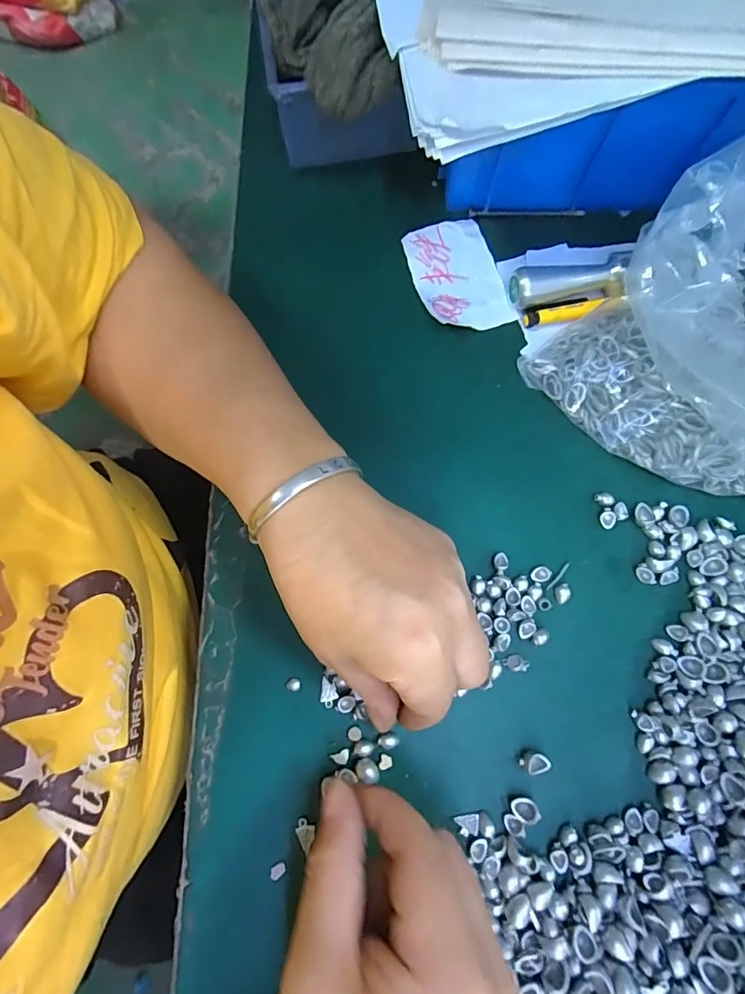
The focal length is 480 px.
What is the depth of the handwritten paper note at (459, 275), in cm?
28.8
